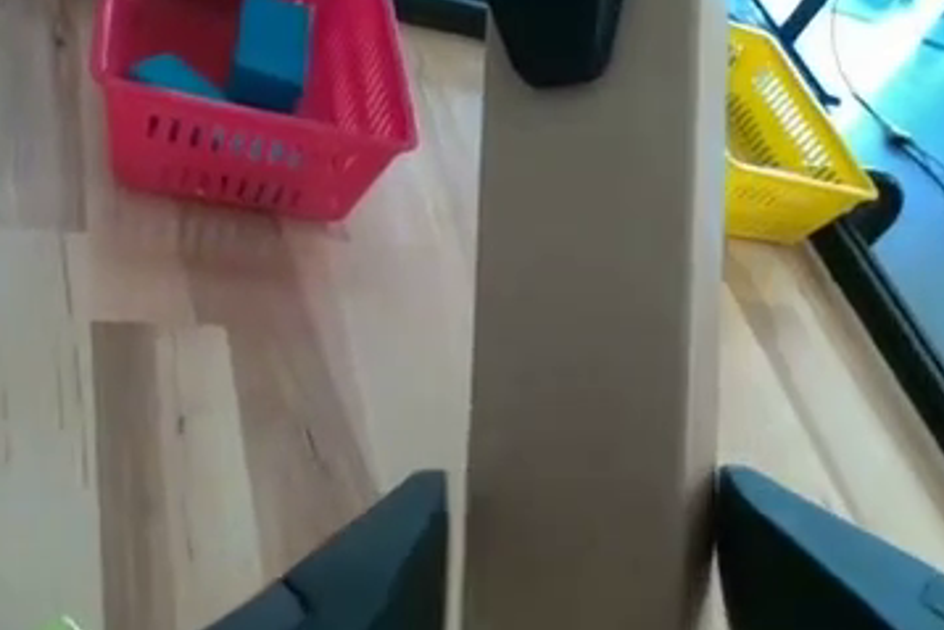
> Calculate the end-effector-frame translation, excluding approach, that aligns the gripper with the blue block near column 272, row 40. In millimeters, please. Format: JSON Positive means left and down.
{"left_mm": 114, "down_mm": -54}
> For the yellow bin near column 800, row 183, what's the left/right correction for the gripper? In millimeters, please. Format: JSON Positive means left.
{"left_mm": -143}
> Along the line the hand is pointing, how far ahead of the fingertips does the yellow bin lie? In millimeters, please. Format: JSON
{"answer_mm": 360}
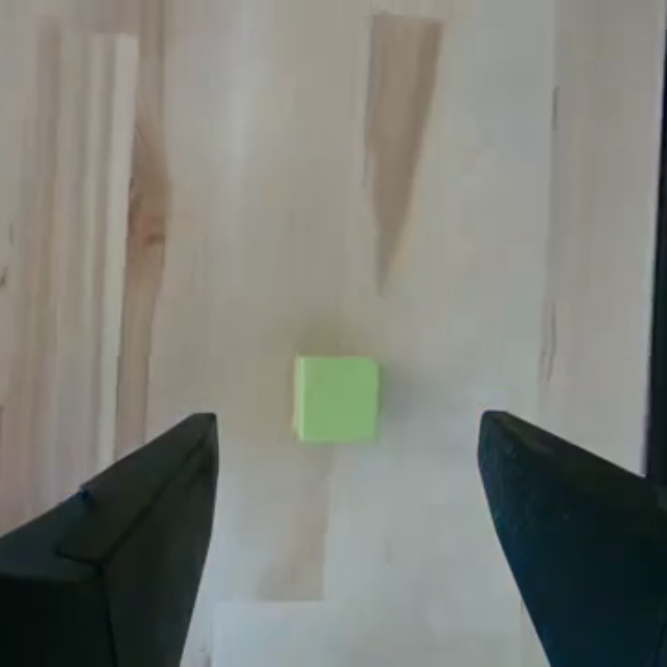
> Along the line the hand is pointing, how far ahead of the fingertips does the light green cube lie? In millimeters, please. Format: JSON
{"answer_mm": 132}
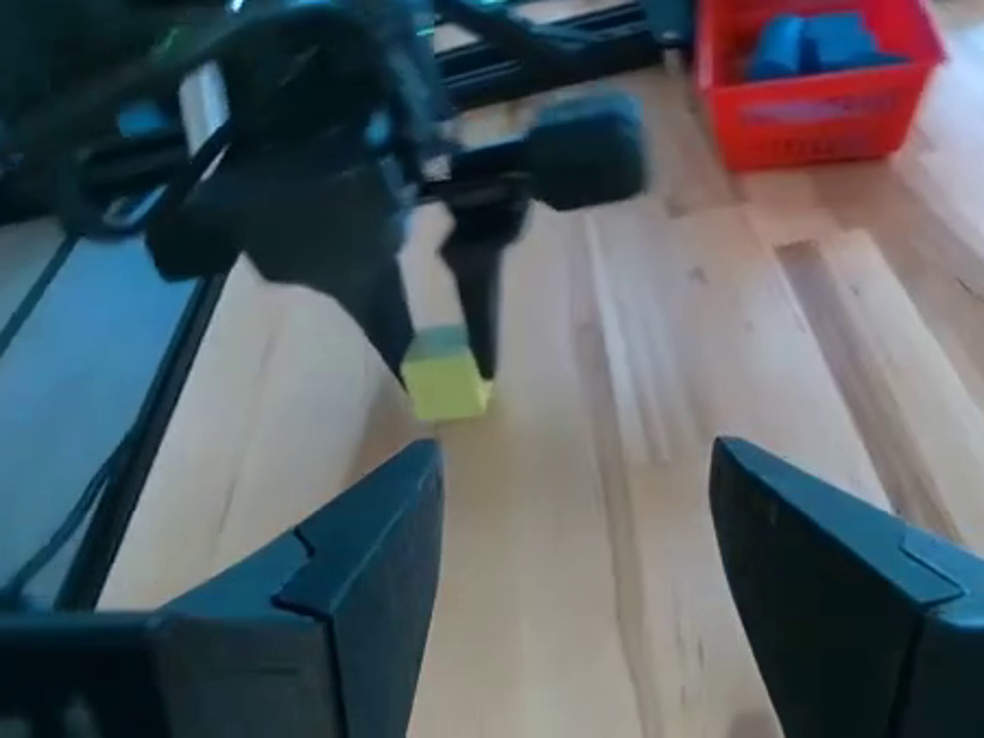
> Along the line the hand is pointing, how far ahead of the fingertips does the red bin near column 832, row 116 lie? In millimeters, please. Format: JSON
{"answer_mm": 283}
